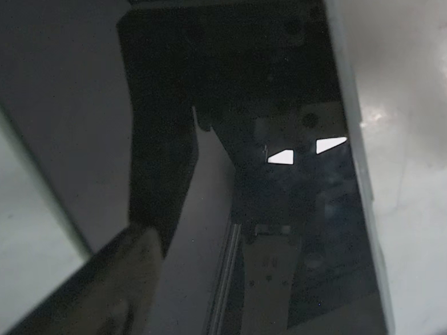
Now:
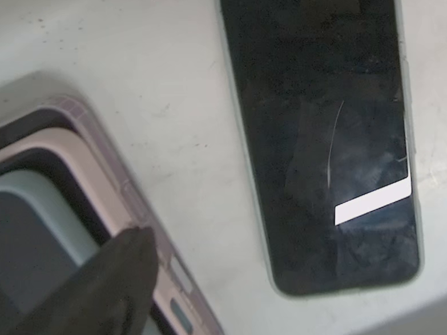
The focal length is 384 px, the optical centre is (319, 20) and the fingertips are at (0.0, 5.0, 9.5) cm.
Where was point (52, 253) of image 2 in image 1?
out of view
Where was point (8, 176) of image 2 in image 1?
out of view
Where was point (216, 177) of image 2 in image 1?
[45, 256]
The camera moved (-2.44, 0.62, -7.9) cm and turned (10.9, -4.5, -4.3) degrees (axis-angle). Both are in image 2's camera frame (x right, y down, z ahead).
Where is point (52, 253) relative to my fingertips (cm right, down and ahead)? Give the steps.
In image 1: out of view, so can't triangulate
Depth by eye ≈ 14.7 cm
Right of the camera ≈ -10.3 cm
Down from the camera ≈ 8.4 cm
From the fingertips = (right, down, depth) − fingertips = (-10.3, 8.4, 14.7) − (0.0, 5.0, 9.5) = (-10.3, 3.4, 5.2) cm
Between the fingers? no
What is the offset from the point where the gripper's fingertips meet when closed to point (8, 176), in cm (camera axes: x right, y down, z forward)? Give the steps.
In image 1: out of view, so can't triangulate
Depth by eye ≈ 14.6 cm
Right of the camera ≈ -11.9 cm
Down from the camera ≈ 5.5 cm
From the fingertips = (right, down, depth) − fingertips = (-11.9, 5.5, 14.6) − (0.0, 5.0, 9.5) = (-11.9, 0.5, 5.1) cm
Between the fingers? no
